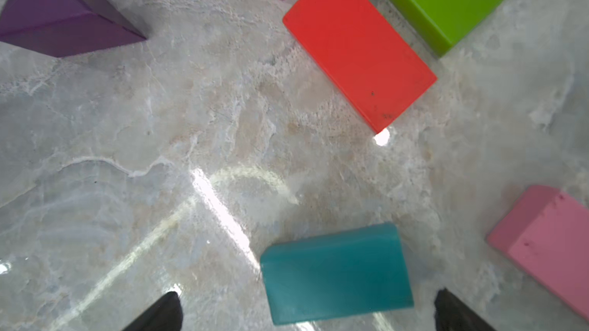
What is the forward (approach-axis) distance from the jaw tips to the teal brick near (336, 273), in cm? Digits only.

1.5

